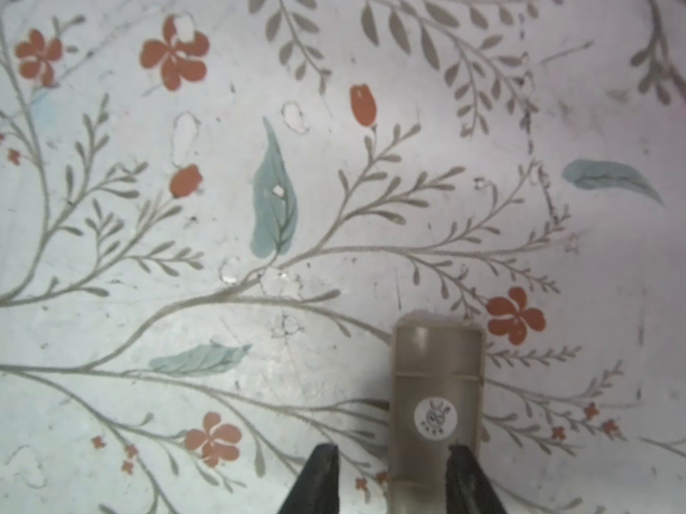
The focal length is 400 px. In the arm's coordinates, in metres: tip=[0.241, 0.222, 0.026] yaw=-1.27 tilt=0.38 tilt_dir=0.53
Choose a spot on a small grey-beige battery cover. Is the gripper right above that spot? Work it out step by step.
Small grey-beige battery cover: at (438, 344)
Where the gripper would land: (389, 458)
Offset right in the picture ≈ 0.011 m
Offset up in the picture ≈ 0.026 m
Picture right, in the arm's axes = (cos(yaw), sin(yaw)) = (cos(-1.27), sin(-1.27)) = (0.296, -0.955)
Picture up, in the arm's axes = (-sin(yaw), cos(yaw)) = (0.955, 0.296)
Move = offset right × picture right + offset up × picture up = 0.011 × (0.296, -0.955) + 0.026 × (0.955, 0.296) = (0.028, -0.003) m
New position = tip + move = (0.241, 0.222) + (0.028, -0.003) = (0.269, 0.219) m
Length of the move = √(0.028² + (-0.003)²) = 0.028 m
Lined up (within 0.02 m)? 0.028 ≥ 0.02, so no
